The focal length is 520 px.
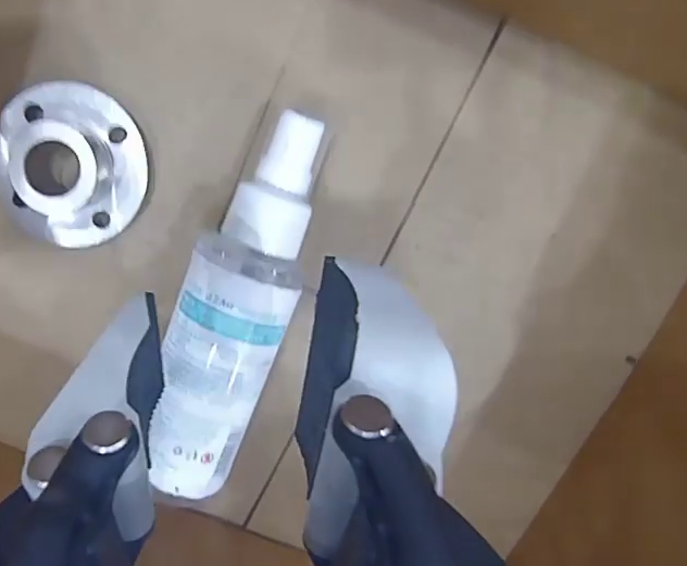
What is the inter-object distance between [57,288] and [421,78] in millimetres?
155

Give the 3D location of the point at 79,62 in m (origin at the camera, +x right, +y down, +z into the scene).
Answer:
(-0.092, -0.078, 0.170)

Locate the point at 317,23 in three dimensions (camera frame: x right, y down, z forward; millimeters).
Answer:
(-10, -88, 181)

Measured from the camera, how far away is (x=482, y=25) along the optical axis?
19.0cm

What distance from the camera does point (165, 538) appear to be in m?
0.191

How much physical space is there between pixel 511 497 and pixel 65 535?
208mm

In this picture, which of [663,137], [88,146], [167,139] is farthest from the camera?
[663,137]

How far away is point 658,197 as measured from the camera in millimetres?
211

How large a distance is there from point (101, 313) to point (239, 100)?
95 mm

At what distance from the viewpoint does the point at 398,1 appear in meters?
0.184

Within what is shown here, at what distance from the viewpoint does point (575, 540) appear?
21.6 cm

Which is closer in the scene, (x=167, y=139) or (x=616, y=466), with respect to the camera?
(x=167, y=139)

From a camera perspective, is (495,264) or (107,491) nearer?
(107,491)

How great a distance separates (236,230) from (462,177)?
8.6 cm

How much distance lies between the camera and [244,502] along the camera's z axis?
0.217m

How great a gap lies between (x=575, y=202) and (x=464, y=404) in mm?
87

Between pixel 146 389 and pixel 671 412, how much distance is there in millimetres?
187

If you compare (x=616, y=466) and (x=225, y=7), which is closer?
(x=225, y=7)

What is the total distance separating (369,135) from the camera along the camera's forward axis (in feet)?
0.629

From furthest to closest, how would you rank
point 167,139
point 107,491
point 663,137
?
point 663,137, point 167,139, point 107,491

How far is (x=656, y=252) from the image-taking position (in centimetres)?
21.6

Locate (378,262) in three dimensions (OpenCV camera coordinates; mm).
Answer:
(11, -7, 202)

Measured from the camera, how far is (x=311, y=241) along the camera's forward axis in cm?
19.7
